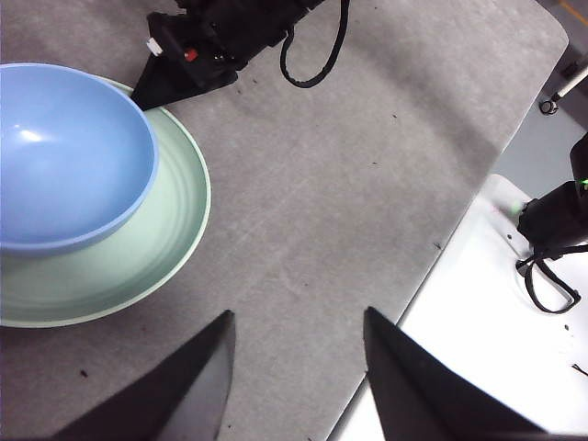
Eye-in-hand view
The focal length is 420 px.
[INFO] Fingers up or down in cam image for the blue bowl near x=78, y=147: Up
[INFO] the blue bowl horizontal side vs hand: Left
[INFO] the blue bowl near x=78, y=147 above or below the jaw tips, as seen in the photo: Above
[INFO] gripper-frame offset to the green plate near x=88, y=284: Left: 145 millimetres, down: 69 millimetres, forward: 147 millimetres
